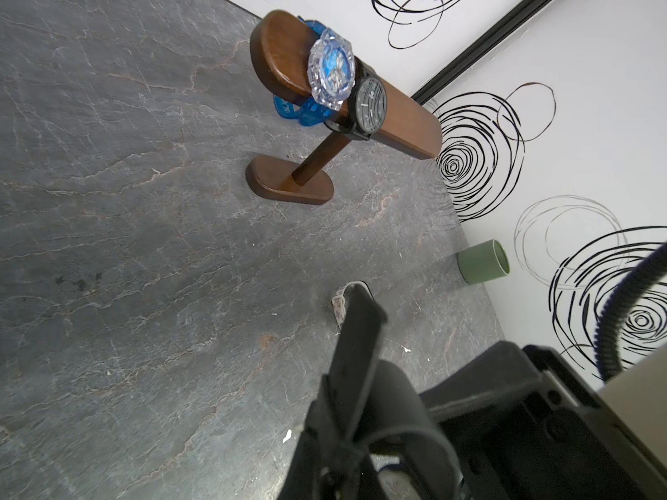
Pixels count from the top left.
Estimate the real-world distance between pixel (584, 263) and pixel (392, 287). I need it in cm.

50.3 cm

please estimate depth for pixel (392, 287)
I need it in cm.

44.2 cm

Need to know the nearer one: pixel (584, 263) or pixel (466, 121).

pixel (584, 263)

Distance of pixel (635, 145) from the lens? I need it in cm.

56.4 cm

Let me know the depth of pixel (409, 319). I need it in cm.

44.5 cm

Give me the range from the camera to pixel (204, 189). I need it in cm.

27.8 cm

